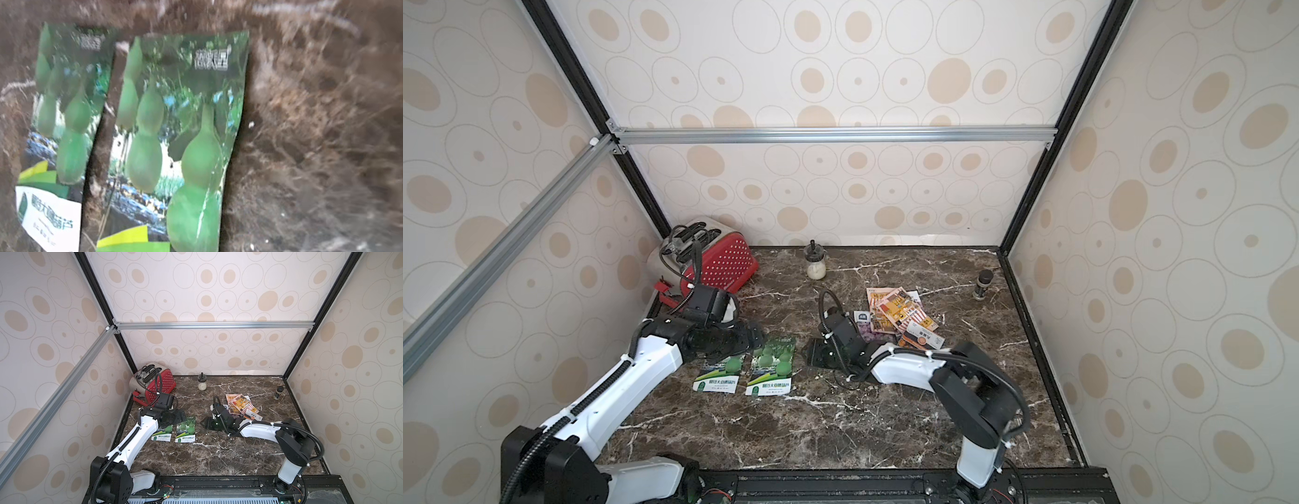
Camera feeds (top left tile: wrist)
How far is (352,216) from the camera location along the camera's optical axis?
14.1 centimetres

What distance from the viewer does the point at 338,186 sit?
0.478ft

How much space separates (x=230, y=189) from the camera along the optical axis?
18.7cm

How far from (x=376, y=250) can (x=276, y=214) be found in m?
0.047

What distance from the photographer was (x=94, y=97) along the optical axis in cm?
27.8

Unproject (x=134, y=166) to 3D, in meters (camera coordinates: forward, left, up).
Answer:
(0.237, 0.043, -0.025)

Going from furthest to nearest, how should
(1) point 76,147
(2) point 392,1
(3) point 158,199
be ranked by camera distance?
1. (1) point 76,147
2. (3) point 158,199
3. (2) point 392,1

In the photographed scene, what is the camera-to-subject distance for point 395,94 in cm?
13.2

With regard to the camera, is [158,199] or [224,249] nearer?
[224,249]

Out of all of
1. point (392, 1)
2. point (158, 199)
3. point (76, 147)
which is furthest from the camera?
point (76, 147)

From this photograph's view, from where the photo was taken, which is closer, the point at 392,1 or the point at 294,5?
the point at 392,1

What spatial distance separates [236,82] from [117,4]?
140 mm

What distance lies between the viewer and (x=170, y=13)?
230 millimetres

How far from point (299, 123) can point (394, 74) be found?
46 mm

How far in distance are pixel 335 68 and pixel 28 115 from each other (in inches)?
12.52

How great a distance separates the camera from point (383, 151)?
0.439ft

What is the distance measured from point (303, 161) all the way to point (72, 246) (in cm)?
20.7

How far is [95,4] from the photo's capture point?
29.5 cm

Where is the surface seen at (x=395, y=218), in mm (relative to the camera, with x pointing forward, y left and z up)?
(130, -77, -33)

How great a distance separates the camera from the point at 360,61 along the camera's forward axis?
0.142 m

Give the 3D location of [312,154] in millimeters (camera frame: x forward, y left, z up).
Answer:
(155, -52, -12)

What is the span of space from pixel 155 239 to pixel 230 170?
0.067 m
